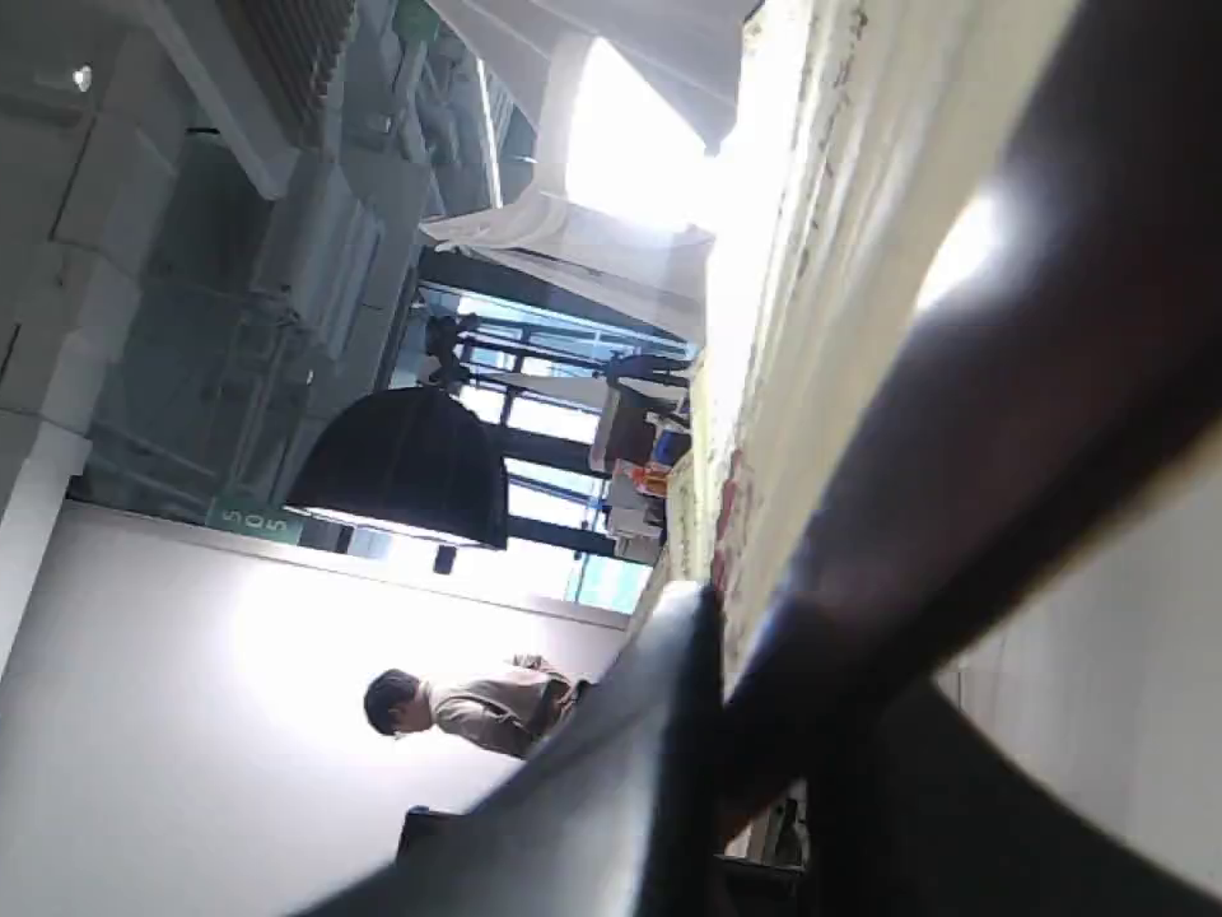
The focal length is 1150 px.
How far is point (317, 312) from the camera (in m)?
5.512
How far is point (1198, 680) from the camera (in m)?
0.611
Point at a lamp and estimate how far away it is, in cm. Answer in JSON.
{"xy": [401, 475], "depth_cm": 372.4}
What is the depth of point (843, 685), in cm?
7.9
